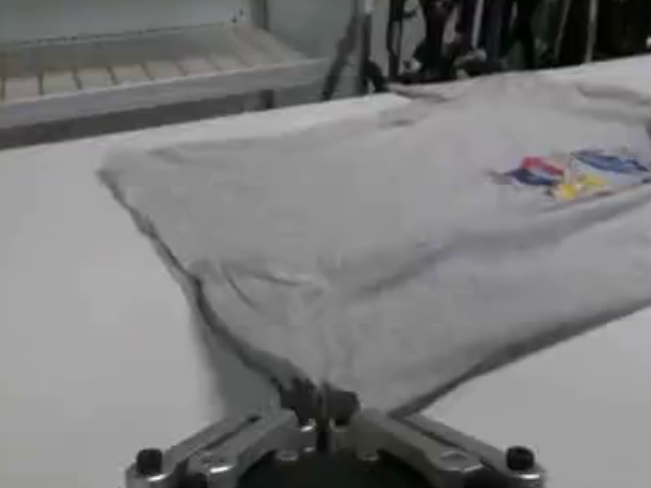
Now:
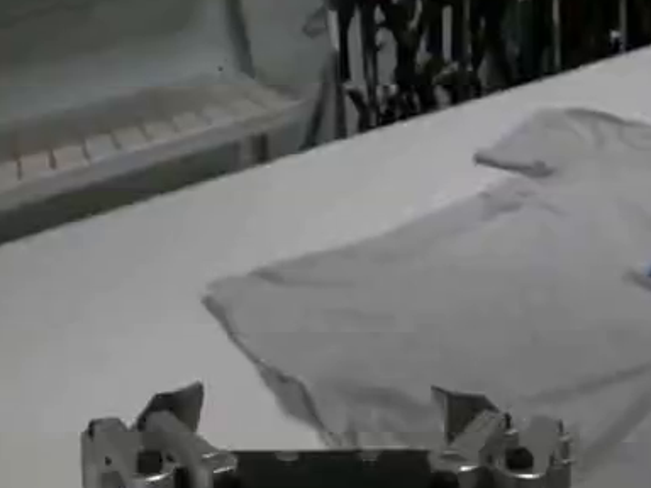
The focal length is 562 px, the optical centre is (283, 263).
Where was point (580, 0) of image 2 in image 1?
[615, 5]
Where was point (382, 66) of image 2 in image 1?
[407, 39]
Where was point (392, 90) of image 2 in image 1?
[414, 67]
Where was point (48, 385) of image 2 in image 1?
out of view
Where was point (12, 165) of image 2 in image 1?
out of view
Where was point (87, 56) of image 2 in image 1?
out of view
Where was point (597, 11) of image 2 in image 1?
[634, 15]
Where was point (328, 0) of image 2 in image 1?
out of view
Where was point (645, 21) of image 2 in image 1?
out of view
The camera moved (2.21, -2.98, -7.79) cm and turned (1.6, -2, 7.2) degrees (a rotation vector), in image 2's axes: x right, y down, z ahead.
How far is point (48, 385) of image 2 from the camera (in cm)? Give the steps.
Same point in image 1: out of view, so can't triangulate
Depth by eye ≈ 40.3 cm
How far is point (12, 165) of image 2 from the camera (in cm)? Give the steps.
Same point in image 1: out of view, so can't triangulate
Depth by eye ≈ 103.6 cm
